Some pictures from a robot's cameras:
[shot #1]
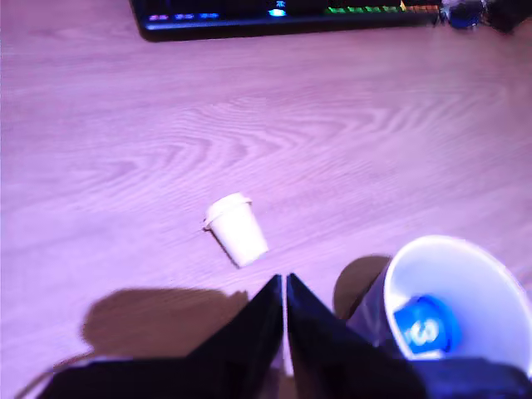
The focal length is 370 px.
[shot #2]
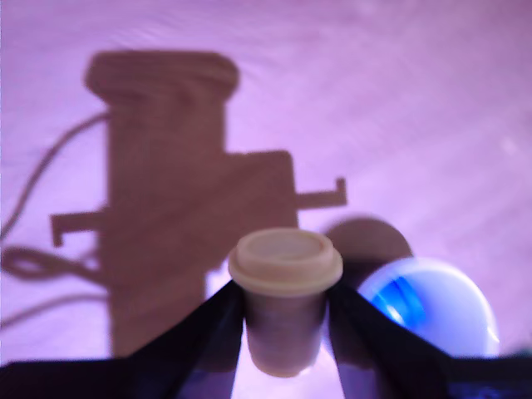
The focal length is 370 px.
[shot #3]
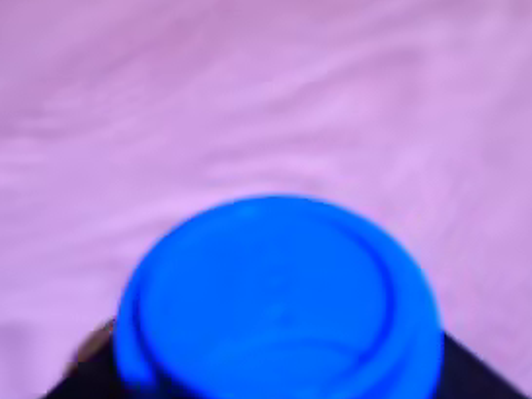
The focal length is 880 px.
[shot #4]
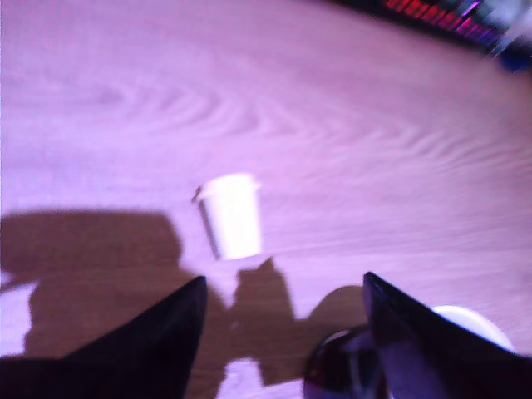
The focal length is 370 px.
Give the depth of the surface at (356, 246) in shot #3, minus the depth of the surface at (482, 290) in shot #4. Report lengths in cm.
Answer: -19.6 centimeters
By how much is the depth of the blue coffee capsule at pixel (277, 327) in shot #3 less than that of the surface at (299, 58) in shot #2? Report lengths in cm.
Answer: 18.0 centimeters
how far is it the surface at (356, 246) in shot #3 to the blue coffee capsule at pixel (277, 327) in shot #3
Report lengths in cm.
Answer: 1.3 centimeters
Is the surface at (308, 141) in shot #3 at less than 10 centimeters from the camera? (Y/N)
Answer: N
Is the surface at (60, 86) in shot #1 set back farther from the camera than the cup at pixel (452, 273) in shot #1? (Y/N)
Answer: Y
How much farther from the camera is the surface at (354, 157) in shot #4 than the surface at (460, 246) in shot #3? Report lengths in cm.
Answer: 7.4 centimeters
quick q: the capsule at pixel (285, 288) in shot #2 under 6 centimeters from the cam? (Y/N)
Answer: N
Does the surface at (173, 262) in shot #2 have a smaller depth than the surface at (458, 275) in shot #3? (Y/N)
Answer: N
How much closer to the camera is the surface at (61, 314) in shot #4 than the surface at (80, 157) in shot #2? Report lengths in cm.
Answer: 6.1 centimeters
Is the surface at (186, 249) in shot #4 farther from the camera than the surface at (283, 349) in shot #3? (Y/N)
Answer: Y
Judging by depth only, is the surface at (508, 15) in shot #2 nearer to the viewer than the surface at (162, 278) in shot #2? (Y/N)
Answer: N
